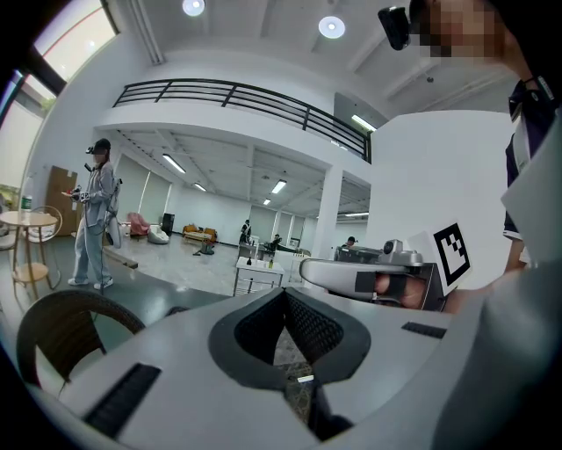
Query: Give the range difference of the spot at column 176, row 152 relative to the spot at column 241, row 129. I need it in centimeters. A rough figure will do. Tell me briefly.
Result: Roughly 81 centimetres farther from the camera.
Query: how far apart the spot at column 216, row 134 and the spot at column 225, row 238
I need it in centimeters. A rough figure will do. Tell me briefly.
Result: Around 425 centimetres.
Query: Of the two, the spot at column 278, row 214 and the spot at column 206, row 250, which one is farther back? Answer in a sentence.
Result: That's the spot at column 278, row 214.
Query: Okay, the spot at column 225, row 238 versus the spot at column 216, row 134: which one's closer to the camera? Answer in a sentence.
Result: I'd say the spot at column 216, row 134.
